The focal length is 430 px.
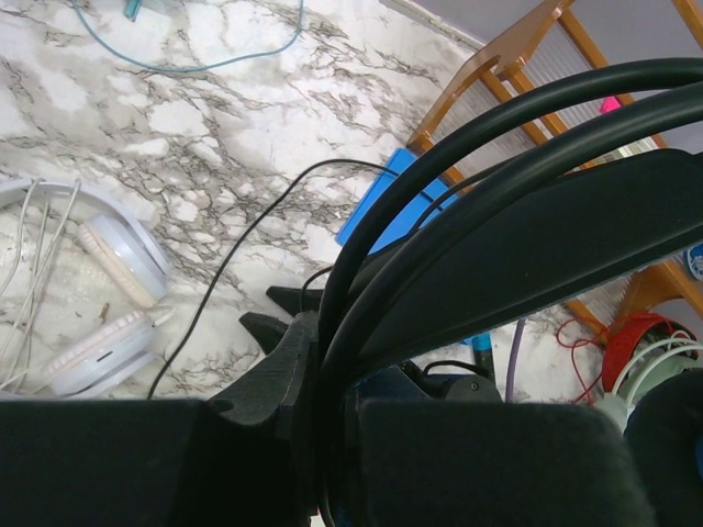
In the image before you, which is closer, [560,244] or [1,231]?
[560,244]

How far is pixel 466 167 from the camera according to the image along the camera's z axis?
2.023 ft

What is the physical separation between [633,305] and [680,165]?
2.489ft

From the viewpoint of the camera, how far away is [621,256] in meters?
0.082

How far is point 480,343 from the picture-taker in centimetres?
58.3

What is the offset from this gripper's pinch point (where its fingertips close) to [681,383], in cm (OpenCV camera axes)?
(14.2, 2.9, 2.7)

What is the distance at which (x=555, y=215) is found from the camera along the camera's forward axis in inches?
3.62

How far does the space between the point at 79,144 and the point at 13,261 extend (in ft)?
0.406

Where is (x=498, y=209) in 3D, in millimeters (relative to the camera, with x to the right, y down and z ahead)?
(27, -11, 80)

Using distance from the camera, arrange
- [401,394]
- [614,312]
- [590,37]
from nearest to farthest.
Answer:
1. [401,394]
2. [590,37]
3. [614,312]

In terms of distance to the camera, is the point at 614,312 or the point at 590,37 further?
the point at 614,312

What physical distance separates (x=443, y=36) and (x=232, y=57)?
0.319 meters

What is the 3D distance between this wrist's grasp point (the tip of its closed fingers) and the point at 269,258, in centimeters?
34.6

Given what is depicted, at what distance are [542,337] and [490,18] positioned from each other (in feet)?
1.575

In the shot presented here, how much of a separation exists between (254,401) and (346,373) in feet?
0.071

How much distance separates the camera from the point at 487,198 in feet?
0.258

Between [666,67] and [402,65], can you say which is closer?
[666,67]

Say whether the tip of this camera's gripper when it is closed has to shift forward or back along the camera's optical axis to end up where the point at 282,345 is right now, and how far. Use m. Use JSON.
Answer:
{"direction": "back", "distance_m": 0.039}

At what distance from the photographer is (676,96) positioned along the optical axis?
0.075 meters

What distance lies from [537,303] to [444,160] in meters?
0.038

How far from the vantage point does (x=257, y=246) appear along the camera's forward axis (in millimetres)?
477

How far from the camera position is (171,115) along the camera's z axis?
449 millimetres

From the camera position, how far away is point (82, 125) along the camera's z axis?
41.2 centimetres

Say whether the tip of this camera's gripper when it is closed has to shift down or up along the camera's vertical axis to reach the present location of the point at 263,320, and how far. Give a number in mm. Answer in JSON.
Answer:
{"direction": "down", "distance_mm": 30}

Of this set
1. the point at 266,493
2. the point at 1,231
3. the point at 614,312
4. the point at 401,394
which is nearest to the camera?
the point at 266,493

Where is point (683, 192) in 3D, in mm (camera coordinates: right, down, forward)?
(66, -15, 85)

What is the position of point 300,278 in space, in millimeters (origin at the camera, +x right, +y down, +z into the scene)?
(-63, 11, 496)
